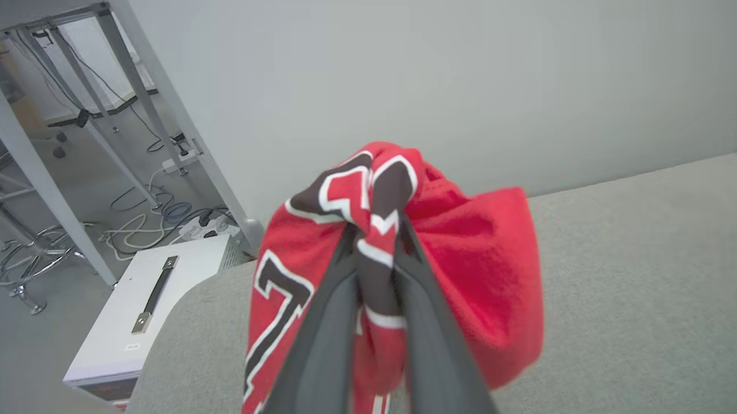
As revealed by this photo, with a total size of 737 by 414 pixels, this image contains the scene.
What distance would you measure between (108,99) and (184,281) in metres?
2.418

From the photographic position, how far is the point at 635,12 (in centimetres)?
44.0

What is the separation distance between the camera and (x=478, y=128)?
562 millimetres

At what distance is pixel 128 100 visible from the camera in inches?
90.06

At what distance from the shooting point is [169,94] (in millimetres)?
481

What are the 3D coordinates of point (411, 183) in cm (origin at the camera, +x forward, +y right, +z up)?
(9.6, 1.4, 0.8)

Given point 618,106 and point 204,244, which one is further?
point 204,244

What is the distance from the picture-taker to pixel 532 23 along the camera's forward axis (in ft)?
1.462

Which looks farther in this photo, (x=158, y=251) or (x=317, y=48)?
(x=158, y=251)

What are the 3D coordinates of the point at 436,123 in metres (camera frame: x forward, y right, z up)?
(0.550, 0.128, 0.158)

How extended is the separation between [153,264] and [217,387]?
0.590 m

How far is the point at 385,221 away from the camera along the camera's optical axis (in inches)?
3.39

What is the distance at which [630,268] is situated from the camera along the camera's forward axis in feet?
1.035

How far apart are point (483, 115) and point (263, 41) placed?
40.0 cm

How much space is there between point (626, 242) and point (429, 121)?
34.8cm

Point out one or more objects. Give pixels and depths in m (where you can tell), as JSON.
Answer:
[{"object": "handle", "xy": [151, 293], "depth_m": 0.661}, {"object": "garment", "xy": [475, 293]}, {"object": "floor", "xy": [157, 215], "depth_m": 1.196}]

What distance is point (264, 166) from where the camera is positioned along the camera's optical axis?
0.590 m

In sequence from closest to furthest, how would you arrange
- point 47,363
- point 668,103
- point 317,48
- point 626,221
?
point 626,221
point 317,48
point 668,103
point 47,363
